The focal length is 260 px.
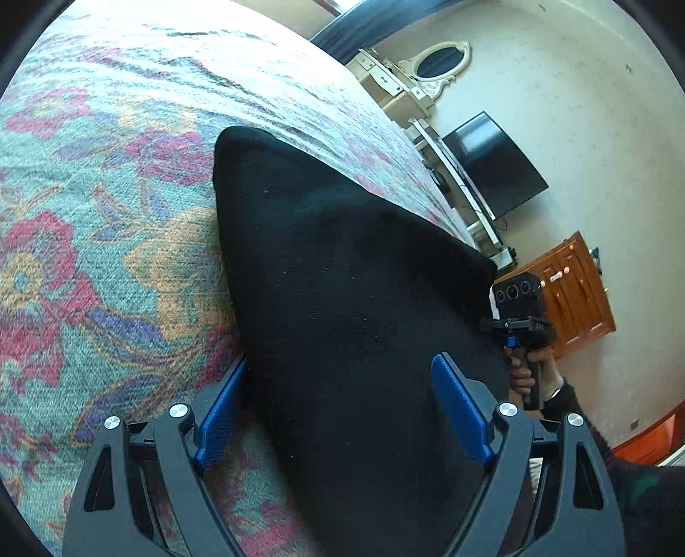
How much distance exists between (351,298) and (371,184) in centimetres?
26.1

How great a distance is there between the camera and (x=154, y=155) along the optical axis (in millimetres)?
107

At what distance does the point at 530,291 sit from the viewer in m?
0.306

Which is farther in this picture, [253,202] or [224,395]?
[253,202]

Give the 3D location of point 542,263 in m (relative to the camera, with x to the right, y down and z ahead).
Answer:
(1.159, -0.129, 1.188)

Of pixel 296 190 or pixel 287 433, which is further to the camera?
pixel 296 190

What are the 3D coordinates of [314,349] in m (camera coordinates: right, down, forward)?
(-0.011, 0.024, 0.097)

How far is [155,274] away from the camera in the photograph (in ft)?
0.290

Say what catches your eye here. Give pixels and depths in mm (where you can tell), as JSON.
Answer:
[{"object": "floral bedspread", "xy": [107, 240]}, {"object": "tv", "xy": [492, 171], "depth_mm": 1525}]

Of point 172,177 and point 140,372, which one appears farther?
point 172,177

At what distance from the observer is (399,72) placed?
2.050 metres

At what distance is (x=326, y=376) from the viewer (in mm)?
96

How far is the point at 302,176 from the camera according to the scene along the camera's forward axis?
122 millimetres

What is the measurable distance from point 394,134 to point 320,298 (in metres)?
0.916

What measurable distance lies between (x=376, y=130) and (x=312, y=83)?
0.214 meters

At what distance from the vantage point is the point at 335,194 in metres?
0.133

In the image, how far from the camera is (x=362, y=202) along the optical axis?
146mm

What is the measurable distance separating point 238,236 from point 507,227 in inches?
80.32
